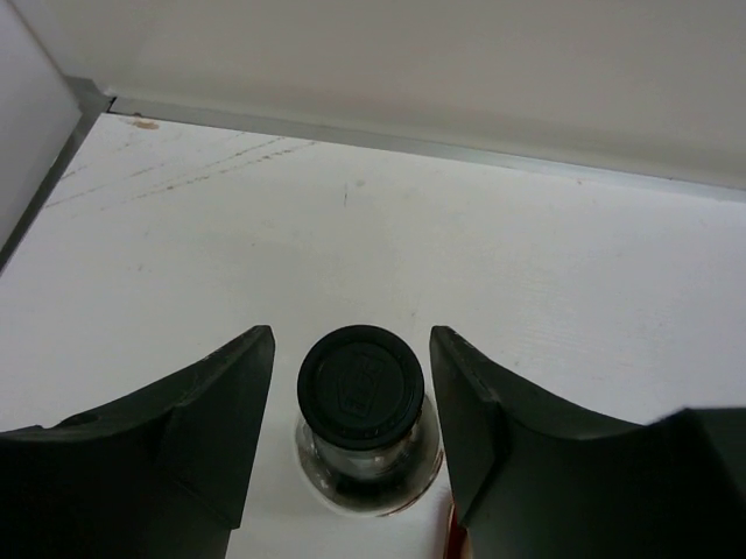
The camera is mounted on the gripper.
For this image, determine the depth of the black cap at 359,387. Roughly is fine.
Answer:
11 cm
